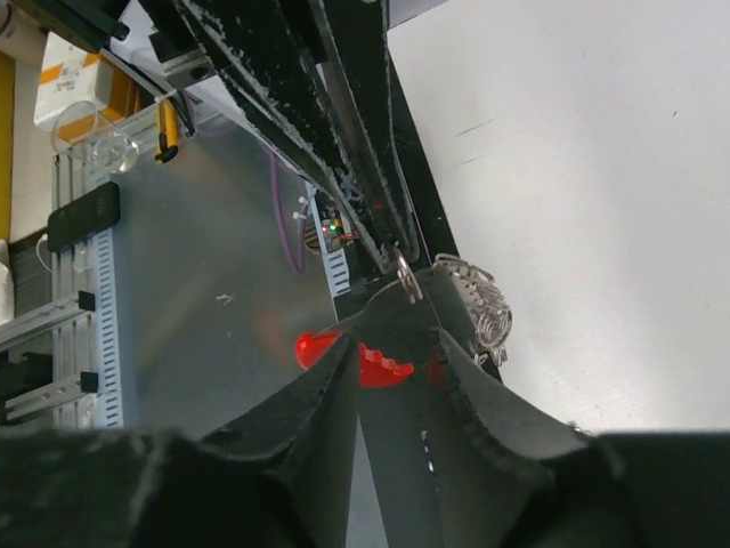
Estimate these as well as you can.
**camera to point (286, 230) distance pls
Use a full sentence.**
The range from the camera to point (286, 230) is 66.0cm.

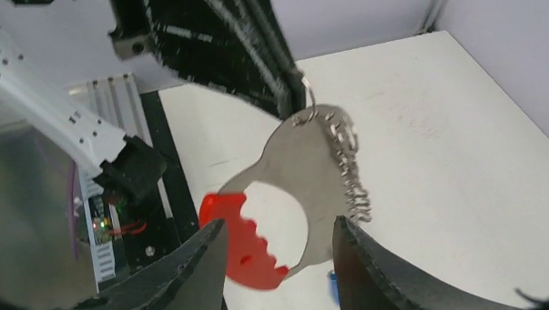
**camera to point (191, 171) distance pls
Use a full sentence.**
The range from the camera to point (191, 171) is 67.4cm.

